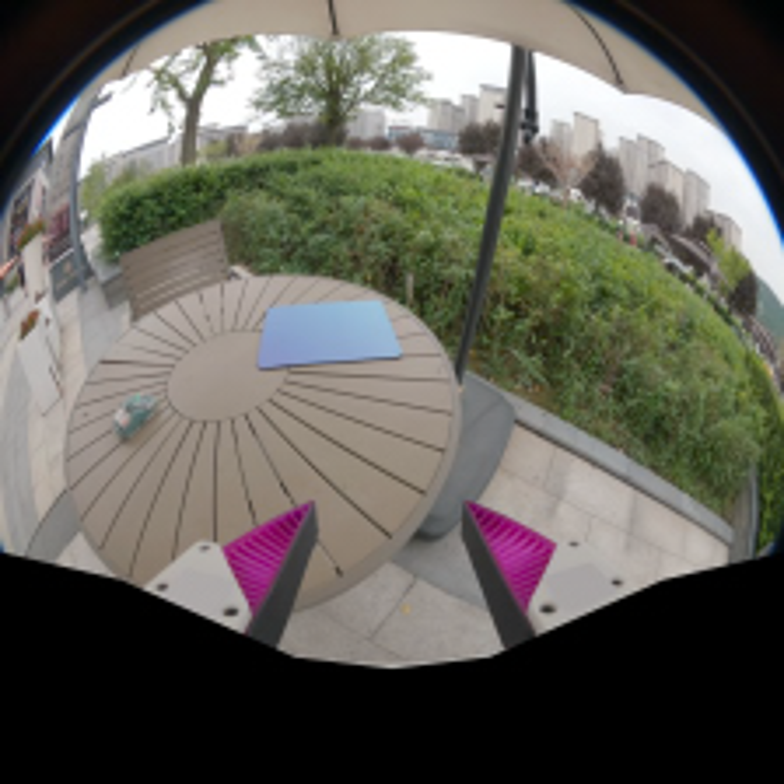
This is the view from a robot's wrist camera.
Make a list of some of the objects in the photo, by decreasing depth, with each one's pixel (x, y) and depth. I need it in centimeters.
gray umbrella base: [488, 421]; 133.7 cm
brown wooden chair: [176, 264]; 92.9 cm
black umbrella pole: [498, 180]; 68.8 cm
blue rectangular mat: [341, 330]; 59.1 cm

